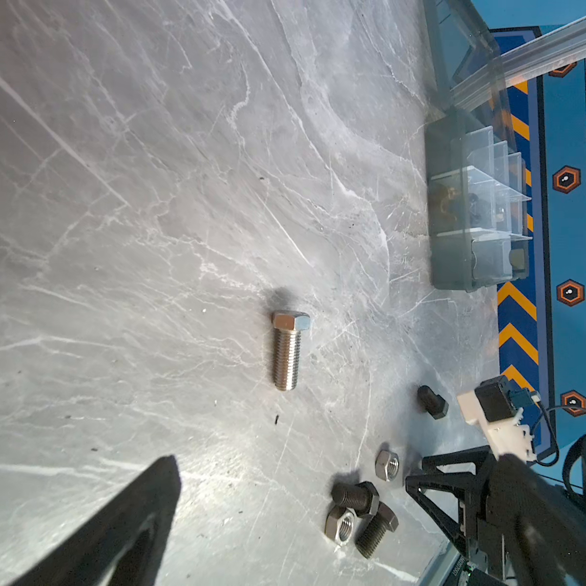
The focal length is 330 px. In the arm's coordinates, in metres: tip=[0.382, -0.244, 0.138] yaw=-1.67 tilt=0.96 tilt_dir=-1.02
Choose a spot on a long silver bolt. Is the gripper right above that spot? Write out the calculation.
Long silver bolt: at (292, 322)
Where the gripper would land: (159, 399)
Error right in the picture: about 0.073 m
Error up in the picture: about 0.035 m
Picture right, in the arm's axes = (cos(yaw), sin(yaw)) = (cos(-1.67), sin(-1.67)) = (-0.099, -0.995)
Picture up, in the arm's axes = (-sin(yaw), cos(yaw)) = (0.995, -0.099)
Move = error right * picture right + error up * picture up = 0.073 * (-0.099, -0.995) + 0.035 * (0.995, -0.099) = (0.028, -0.076) m
New position = tip + move = (0.382, -0.244) + (0.028, -0.076) = (0.410, -0.320) m
Length of the move = sqrt(0.028^2 + (-0.076)^2) = 0.081 m
Lined up (within 0.02 m)? 0.081 >= 0.02, so no
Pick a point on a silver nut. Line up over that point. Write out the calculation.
Silver nut: at (341, 519)
Where the gripper would land: (159, 399)
Error right in the picture: about 0.137 m
Error up in the picture: about -0.116 m
Picture right, in the arm's axes = (cos(yaw), sin(yaw)) = (cos(-1.67), sin(-1.67)) = (-0.099, -0.995)
Picture up, in the arm's axes = (-sin(yaw), cos(yaw)) = (0.995, -0.099)
Move = error right * picture right + error up * picture up = 0.137 * (-0.099, -0.995) + (-0.116) * (0.995, -0.099) = (-0.129, -0.125) m
New position = tip + move = (0.382, -0.244) + (-0.129, -0.125) = (0.253, -0.369) m
Length of the move = sqrt((-0.129)^2 + (-0.125)^2) = 0.180 m
Lined up before moving (within 0.02 m)? 0.180 >= 0.02, so no
